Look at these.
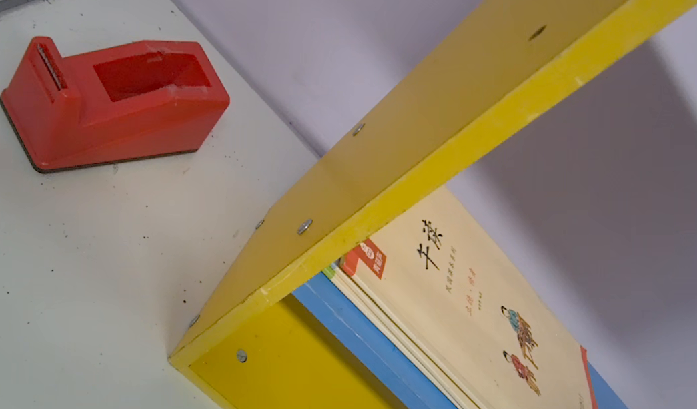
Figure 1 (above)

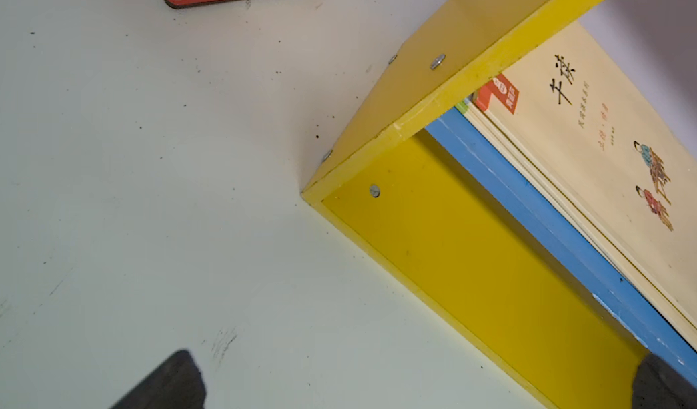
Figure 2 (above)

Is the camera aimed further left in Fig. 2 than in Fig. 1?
yes
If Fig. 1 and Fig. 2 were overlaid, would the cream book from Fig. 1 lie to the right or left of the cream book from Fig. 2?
left
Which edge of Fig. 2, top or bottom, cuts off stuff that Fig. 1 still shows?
top
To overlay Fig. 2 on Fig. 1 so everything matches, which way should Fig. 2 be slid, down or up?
down
